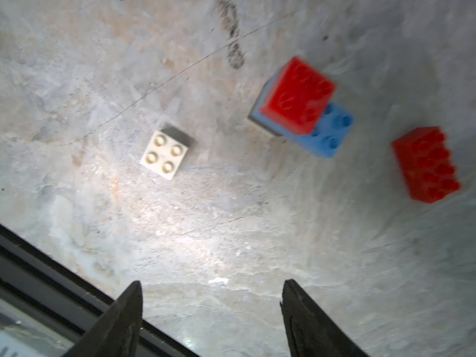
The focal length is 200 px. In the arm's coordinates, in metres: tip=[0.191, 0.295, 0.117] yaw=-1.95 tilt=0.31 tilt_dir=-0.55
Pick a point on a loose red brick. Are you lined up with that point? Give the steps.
Loose red brick: at (425, 164)
Spot straight below the gripper: (204, 210)
Error right in the image ≈ 0.206 m
Error up in the image ≈ 0.048 m
Image right, in the arm's axes = (cos(yaw), sin(yaw)) = (cos(-1.95), sin(-1.95)) = (-0.370, -0.929)
Image up, in the arm's axes = (-sin(yaw), cos(yaw)) = (0.929, -0.370)
Move = error right · image right + error up · image up = 0.206 · (-0.370, -0.929) + 0.048 · (0.929, -0.370) = (-0.032, -0.209) m
New position = tip + move = (0.191, 0.295) + (-0.032, -0.209) = (0.159, 0.086) m
Length of the move = √((-0.032)² + (-0.209)²) = 0.211 m
Lined up (within 0.02 m)? 0.211 ≥ 0.02, so no
